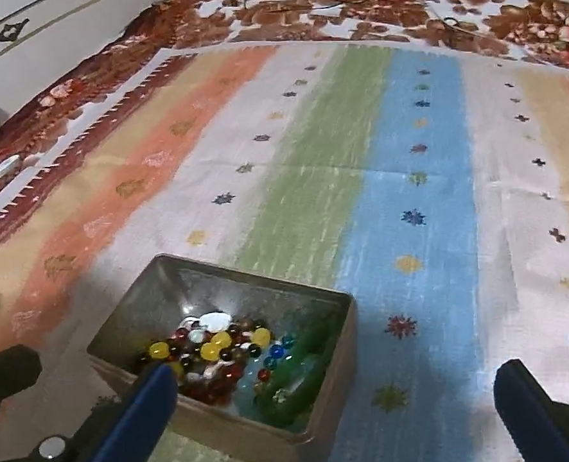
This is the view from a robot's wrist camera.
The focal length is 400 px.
> Quick check: how far is the spot at (274, 302) from the spot at (144, 49) (inches)? A rough figure will do. Leave out the unit.
35
> depth from camera for the spot at (144, 49)
Give it in inches. A rough figure will do. Leave out the unit.
35
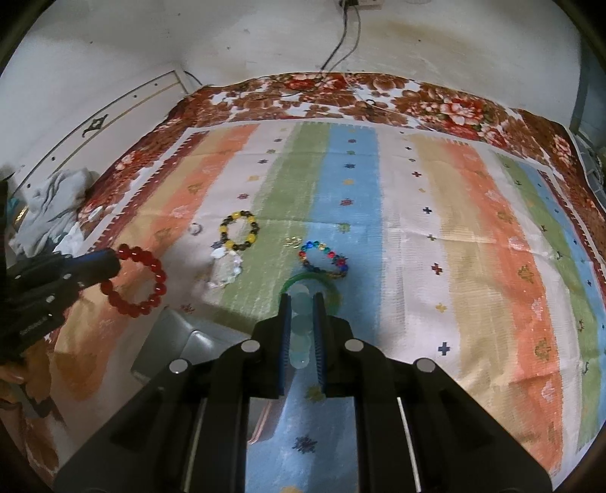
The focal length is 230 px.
> Quick check: how far is the spot at (178, 280) from the spot at (160, 224) (inches)? A rough figure will do. Leave out the unit.
6
> depth from camera for the spot at (193, 132)
Give it in inches. A rough figure will do. Leave out the unit.
28
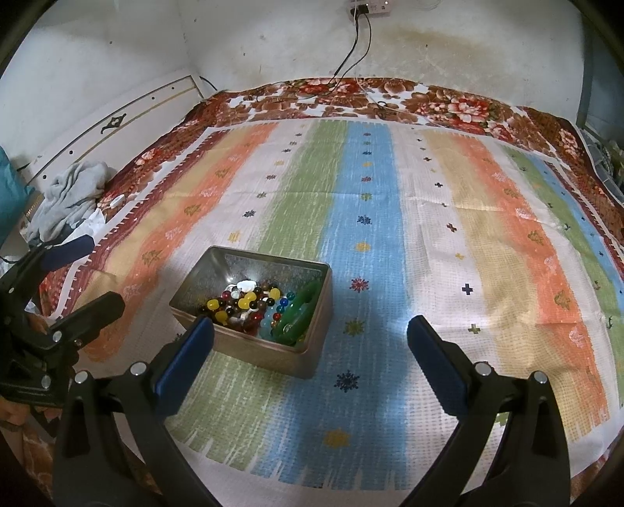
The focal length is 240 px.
> Quick check: how far is the spot at (242, 367) from the spot at (275, 147) (inches)? A rough figure will do. Leave out the unit.
21
> depth from camera for the spot at (275, 147)
Give it in inches. A rough figure will do. Leave out the unit.
23
